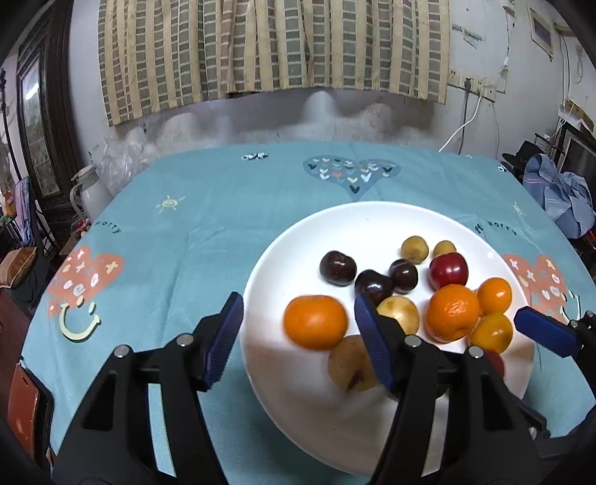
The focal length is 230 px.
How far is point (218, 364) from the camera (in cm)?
7.5
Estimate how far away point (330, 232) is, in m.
0.224
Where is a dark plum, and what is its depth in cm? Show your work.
Location: (338, 270)
Edges: (320, 260), (355, 277)
Size in the image = √((355 - 320)² + (277 - 260)²) = 39 px
Actual size ≈ 3.2 cm
Distance = focal length × actual size / size in the image = 230 × 3.2 / 39 = 18.9 cm
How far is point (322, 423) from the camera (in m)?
0.105
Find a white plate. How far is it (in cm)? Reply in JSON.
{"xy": [340, 428], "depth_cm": 10.3}
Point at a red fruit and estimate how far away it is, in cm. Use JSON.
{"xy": [447, 268], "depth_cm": 16.0}
